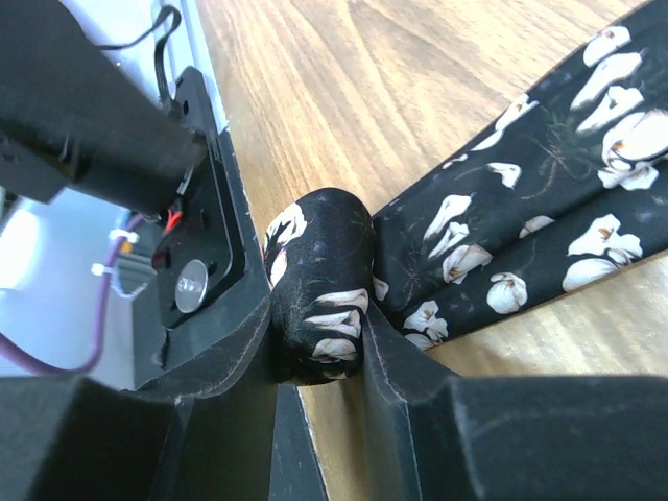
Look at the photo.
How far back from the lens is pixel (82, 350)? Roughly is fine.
12 in
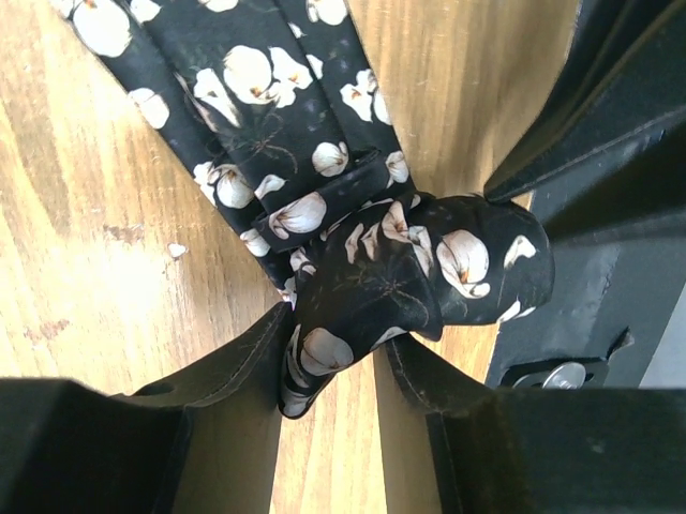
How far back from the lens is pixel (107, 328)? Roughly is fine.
6 in
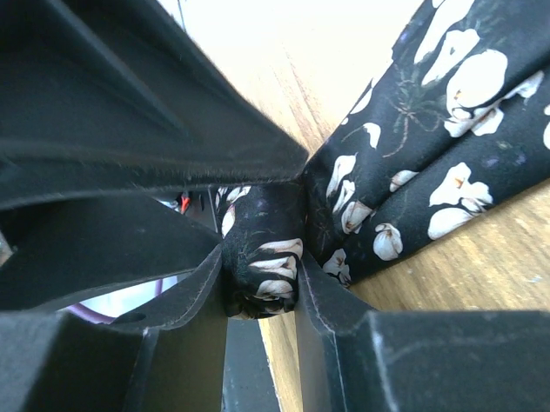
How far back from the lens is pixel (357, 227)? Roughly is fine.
5 in
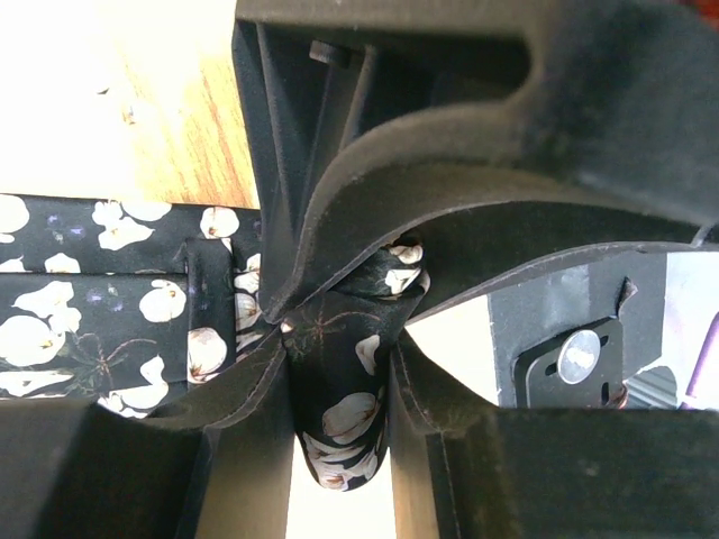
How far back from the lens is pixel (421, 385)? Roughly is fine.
4 in
